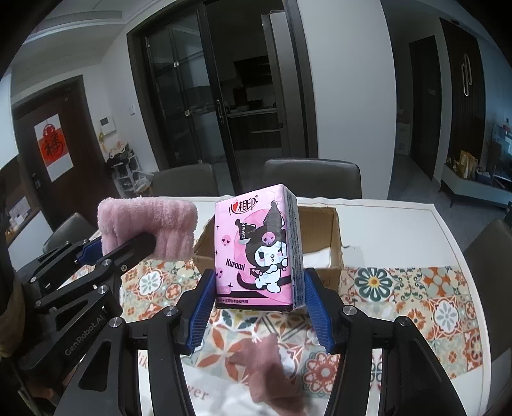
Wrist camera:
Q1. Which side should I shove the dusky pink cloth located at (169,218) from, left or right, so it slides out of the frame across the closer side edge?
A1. Right.

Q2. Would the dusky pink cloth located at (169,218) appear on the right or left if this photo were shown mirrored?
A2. Right.

